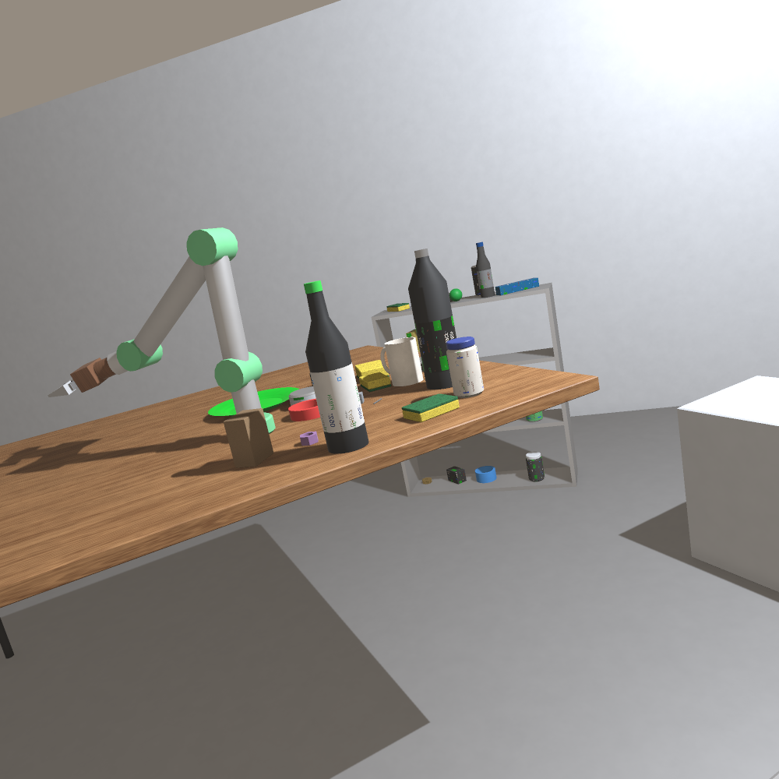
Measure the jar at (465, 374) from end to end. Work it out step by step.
Actual size ≈ 12.4 cm
Edges: (459, 337), (469, 396)
Size in the image = sqrt((469 - 459)^2 + (396 - 337)^2) = 60 px
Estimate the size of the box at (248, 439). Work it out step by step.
Actual size ≈ 10.5 cm
Edges: (241, 410), (256, 466)
Size in the image = sqrt((256 - 241)^2 + (466 - 410)^2) = 58 px
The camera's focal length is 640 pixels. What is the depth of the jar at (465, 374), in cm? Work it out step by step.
Distance = focal length * actual size / size in the image = 640 * 12.4 / 60 = 132.3 cm
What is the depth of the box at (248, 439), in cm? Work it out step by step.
Distance = focal length * actual size / size in the image = 640 * 10.5 / 58 = 115.9 cm
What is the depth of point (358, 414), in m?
1.13
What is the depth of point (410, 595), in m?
2.22
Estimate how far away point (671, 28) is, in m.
3.09
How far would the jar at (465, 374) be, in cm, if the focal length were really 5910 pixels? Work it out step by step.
Distance = focal length * actual size / size in the image = 5910 * 12.4 / 60 = 1221.4 cm
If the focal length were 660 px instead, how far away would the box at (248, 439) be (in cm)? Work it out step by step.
Distance = focal length * actual size / size in the image = 660 * 10.5 / 58 = 119.5 cm
